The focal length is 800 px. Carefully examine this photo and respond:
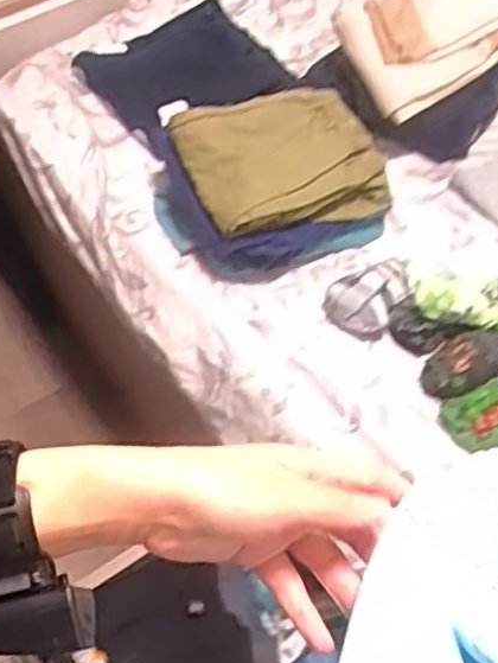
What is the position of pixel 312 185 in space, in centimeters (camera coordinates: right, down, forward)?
(7.6, -17.2, 95.3)

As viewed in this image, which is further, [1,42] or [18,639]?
[1,42]

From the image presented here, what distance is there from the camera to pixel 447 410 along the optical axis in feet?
2.869

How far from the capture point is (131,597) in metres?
1.024

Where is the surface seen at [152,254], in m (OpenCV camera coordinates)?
(-0.123, -0.098, 1.036)

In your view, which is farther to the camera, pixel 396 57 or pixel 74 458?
pixel 396 57

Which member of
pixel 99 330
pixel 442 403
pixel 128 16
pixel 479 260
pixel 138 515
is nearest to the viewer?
pixel 138 515

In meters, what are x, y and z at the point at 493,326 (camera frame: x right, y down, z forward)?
(0.291, -0.006, 0.940)

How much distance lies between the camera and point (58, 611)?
372 millimetres

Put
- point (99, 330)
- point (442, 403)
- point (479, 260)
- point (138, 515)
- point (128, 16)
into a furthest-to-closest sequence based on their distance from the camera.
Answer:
point (99, 330) > point (128, 16) > point (479, 260) > point (442, 403) > point (138, 515)

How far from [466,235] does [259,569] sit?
2.435 feet

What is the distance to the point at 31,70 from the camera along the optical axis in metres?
1.222

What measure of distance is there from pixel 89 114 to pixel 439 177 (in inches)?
19.59

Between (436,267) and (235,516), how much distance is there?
28.41 inches

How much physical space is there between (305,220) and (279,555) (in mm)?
612

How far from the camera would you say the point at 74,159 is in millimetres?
1139

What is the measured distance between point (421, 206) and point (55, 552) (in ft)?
2.646

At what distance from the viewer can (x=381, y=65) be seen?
3.424 ft

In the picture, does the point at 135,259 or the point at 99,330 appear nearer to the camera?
the point at 135,259

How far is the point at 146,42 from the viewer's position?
1223 millimetres

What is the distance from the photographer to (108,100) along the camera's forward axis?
115.7 centimetres

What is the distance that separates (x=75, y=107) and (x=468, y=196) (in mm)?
565

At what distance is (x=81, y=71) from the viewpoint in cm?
117.7
